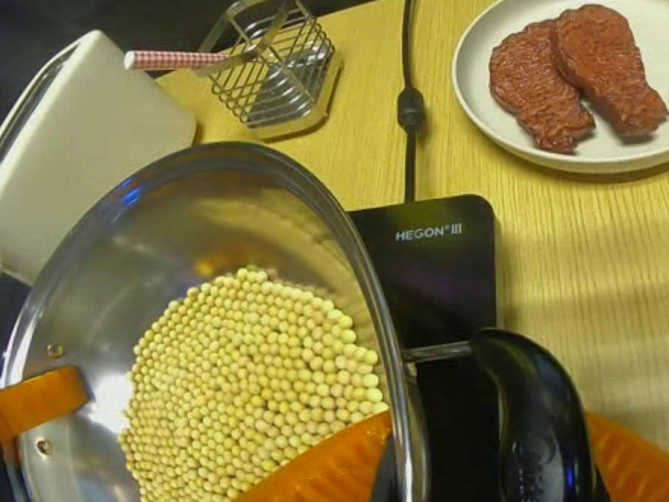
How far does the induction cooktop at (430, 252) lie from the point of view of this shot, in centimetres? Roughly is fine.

22

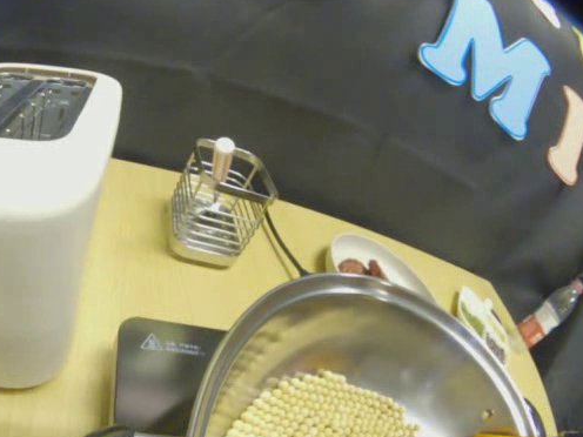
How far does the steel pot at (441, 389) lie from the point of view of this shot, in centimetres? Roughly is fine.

25

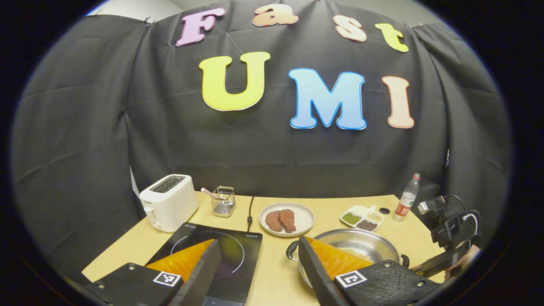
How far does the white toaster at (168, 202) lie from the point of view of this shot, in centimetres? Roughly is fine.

46

